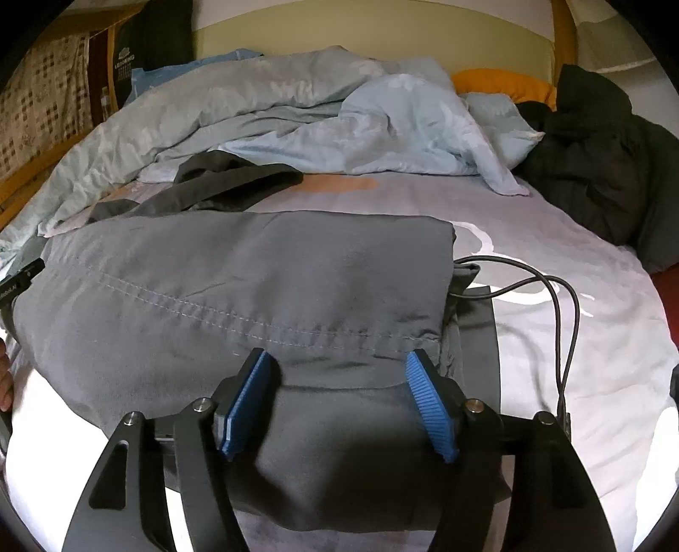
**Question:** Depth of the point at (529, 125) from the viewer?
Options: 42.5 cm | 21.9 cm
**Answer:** 42.5 cm

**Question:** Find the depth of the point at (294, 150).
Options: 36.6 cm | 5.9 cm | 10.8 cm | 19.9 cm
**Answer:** 36.6 cm

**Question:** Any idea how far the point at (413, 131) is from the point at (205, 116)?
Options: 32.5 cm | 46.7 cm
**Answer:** 46.7 cm

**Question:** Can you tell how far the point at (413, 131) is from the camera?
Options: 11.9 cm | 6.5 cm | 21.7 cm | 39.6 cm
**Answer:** 39.6 cm

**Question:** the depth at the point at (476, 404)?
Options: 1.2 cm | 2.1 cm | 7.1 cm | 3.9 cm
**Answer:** 7.1 cm

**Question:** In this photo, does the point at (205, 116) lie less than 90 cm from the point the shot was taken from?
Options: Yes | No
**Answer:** Yes

